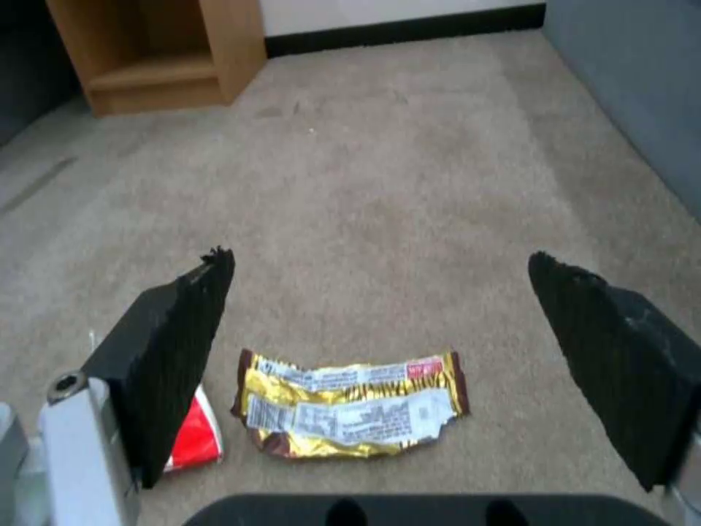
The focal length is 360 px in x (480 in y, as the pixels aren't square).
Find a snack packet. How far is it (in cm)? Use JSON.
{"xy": [361, 410], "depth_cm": 32.2}
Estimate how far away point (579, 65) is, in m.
0.75
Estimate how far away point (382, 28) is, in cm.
110.1
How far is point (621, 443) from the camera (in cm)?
8.6
